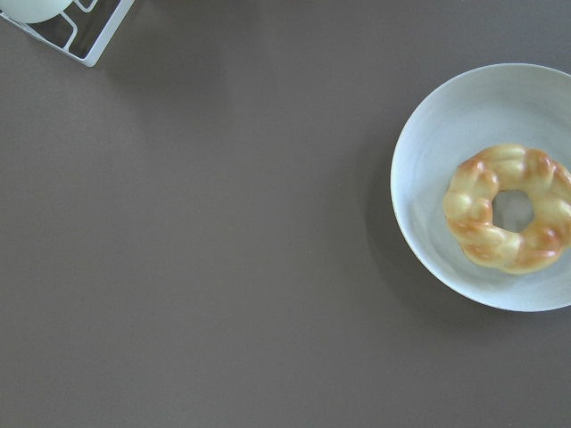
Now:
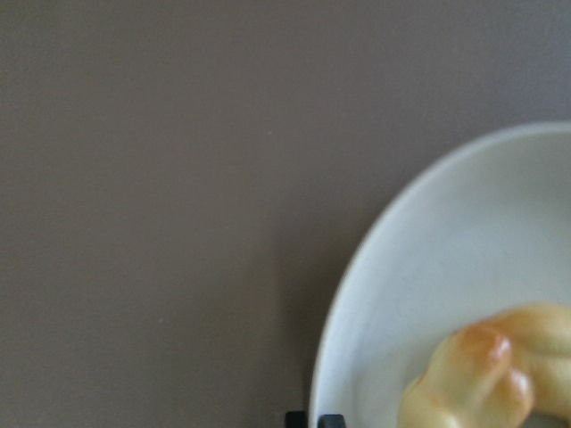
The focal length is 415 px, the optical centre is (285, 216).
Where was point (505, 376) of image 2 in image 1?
[482, 173]
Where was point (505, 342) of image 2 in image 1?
[480, 161]
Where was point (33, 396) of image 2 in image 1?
[285, 222]
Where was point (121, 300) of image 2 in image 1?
[315, 179]
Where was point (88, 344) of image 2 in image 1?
[304, 198]
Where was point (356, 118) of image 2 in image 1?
[403, 88]
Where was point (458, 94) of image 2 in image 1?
[448, 69]
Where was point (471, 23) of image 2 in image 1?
[449, 37]
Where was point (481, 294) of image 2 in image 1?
[472, 152]
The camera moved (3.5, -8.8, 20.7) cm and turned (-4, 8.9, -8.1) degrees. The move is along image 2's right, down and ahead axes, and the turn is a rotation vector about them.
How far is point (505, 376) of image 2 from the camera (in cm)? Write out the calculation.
Same point in image 1: (482, 173)
Lens distortion: small
Corrected for the turn = (482, 173) rotated by (4, -8.9, 8.1) degrees = (415, 169)
Shift in y = 169 − 376 = -207 px
Pixels from centre = 169 − 216 = -47 px
Depth = (focal length × move down − pixels from centre × move ahead) ÷ shift = (415 × (-8.8) − (-47) × 20.7) ÷ (-207) = (-3652 − (-972.9)) ÷ (-207) = -2679.1 ÷ (-207) = 12.9 cm
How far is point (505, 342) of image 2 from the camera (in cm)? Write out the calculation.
Same point in image 1: (480, 161)
Lens distortion: small
Corrected for the turn = (480, 161) rotated by (4, -8.9, 8.1) degrees = (415, 158)
Shift in y = 158 − 342 = -184 px
Pixels from centre = 158 − 216 = -58 px
Depth = (focal length × move down − pixels from centre × move ahead) ÷ shift = (415 × (-8.8) − (-58) × 20.7) ÷ (-184) = (-3652 − (-1200.6)) ÷ (-184) = -2451.4 ÷ (-184) = 13.3 cm
